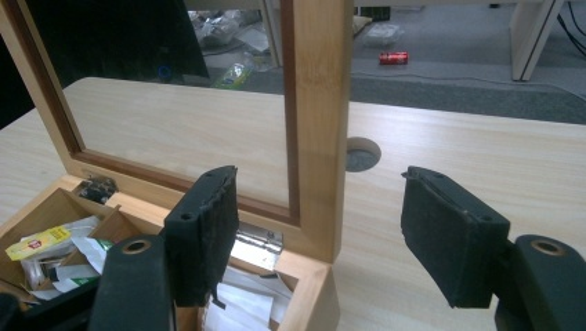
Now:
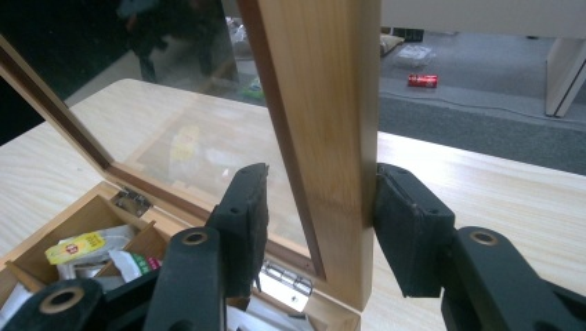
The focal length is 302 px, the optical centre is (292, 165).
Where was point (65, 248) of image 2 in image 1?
[27, 244]
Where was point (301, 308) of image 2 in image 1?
[272, 266]
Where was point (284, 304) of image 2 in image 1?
[255, 265]
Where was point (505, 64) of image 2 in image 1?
[471, 34]
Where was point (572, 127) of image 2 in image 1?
[538, 89]
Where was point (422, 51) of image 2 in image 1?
[390, 29]
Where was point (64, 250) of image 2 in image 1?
[26, 246]
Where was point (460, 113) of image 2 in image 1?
[433, 86]
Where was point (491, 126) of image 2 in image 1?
[462, 96]
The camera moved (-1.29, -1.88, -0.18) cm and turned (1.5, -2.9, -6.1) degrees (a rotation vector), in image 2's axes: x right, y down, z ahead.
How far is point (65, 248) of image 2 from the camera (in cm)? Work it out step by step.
In image 1: (27, 244)
Lens distortion: small
Corrected for the turn = (27, 244) rotated by (-1.5, 2.9, 6.1) degrees = (45, 222)
Disparity in y = 222 - 248 = -26 px
Pixels from centre = 222 - 165 = 57 px
Depth = (focal length · move down - pixels from centre · move ahead) / disparity = (302 · (-1.88) - 57 · (-0.18)) / (-26) = (-567.76 - (-10.26)) / (-26) = -557.5 / (-26) = 21.4 cm
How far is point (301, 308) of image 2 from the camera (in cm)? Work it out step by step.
In image 1: (272, 266)
Lens distortion: small
Corrected for the turn = (272, 266) rotated by (-1.5, 2.9, 6.1) degrees = (276, 273)
Disparity in y = 273 - 308 = -35 px
Pixels from centre = 273 - 165 = 108 px
Depth = (focal length · move down - pixels from centre · move ahead) / disparity = (302 · (-1.88) - 108 · (-0.18)) / (-35) = (-567.76 - (-19.44)) / (-35) = -548.32 / (-35) = 15.7 cm
